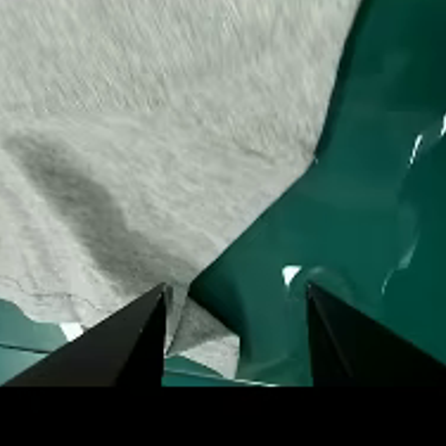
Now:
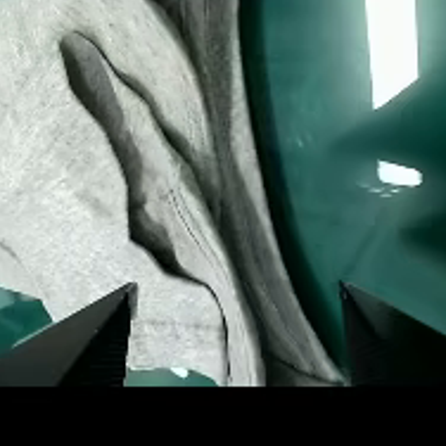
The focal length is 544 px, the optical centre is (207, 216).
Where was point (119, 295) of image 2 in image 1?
on the gripper
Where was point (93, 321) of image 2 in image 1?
on the gripper
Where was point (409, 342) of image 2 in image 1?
on the gripper
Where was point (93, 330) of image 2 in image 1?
on the gripper
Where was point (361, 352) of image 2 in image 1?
on the gripper
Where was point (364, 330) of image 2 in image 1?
on the gripper
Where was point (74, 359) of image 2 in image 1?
on the gripper
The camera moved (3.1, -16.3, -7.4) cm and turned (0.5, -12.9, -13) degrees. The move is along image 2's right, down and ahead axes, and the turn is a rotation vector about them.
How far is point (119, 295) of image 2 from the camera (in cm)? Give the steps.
Same point in image 1: it moves with the camera, so can't triangulate
Depth: about 15.6 cm
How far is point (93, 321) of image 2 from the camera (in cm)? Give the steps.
Same point in image 1: it moves with the camera, so can't triangulate
Depth: about 13.7 cm
